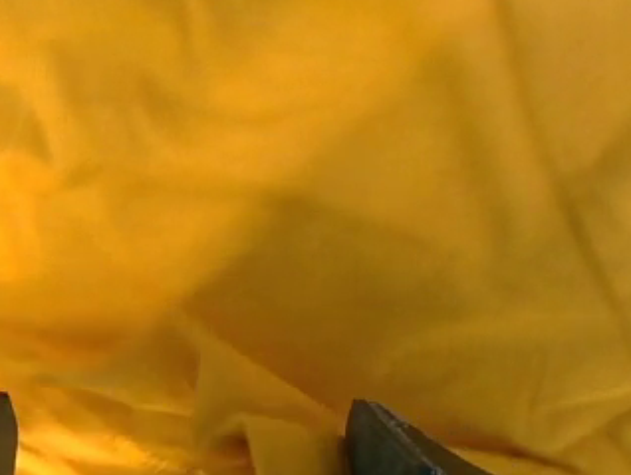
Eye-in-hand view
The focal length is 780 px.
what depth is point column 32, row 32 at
Roughly 0.147 metres.
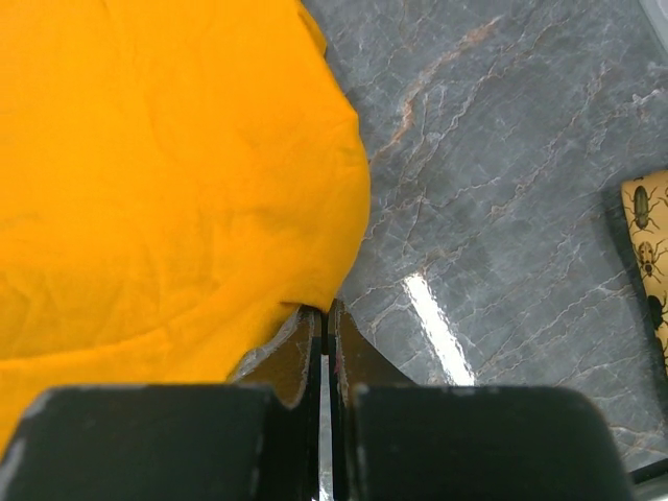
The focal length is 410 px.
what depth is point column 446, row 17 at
Roughly 0.305 metres.
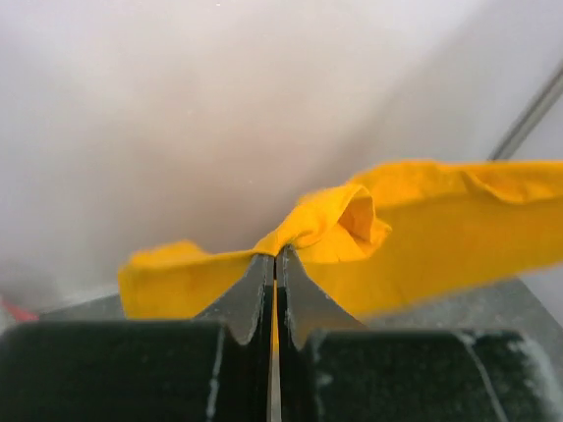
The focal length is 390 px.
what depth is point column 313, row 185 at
Roughly 0.683 metres.
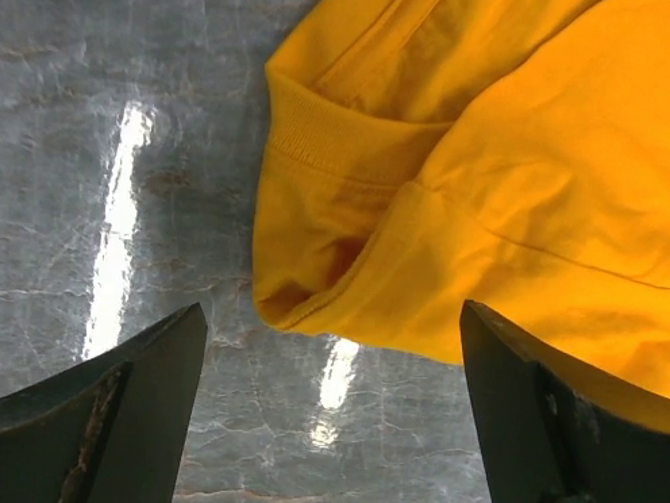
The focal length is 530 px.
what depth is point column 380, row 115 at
Roughly 0.165 metres.
